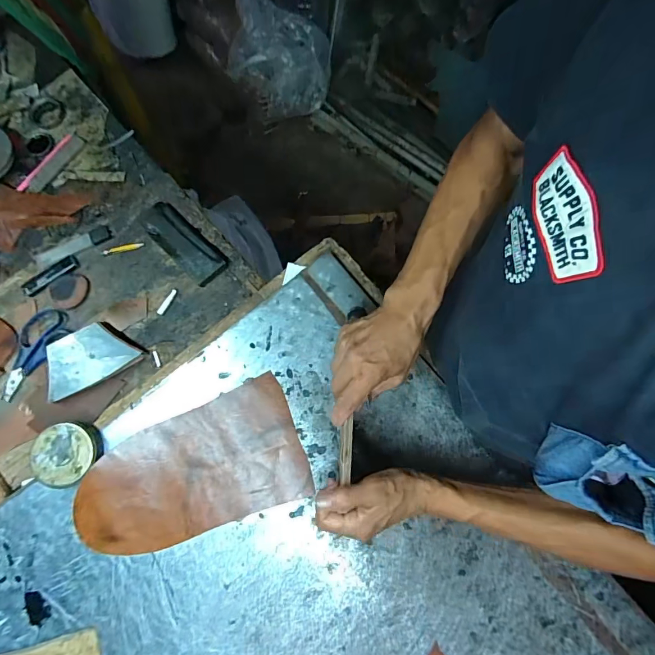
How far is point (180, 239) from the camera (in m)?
0.58
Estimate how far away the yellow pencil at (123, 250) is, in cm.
59.0
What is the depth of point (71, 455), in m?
0.47
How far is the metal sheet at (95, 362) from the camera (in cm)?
53.4
